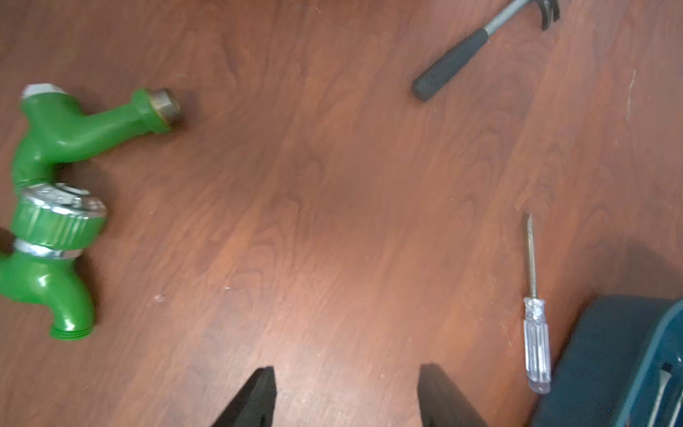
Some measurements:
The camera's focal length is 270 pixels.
Of point (47,358) and point (470,30), the lower depth value goes to point (47,358).
The distance separating point (284,180) and the desktop at (303,221) is roughly 34 mm.
Given point (668,18) and point (394,407), the farther one from the lens is point (668,18).
The distance from the camera to point (355,415) is 221 mm.
The desktop at (303,221) lies at roughly 222 mm from the camera.
Relative to the camera, point (284,180) sits at a depth of 222 mm.
Straight-line distance, point (470,30) to point (394,407): 323 mm.
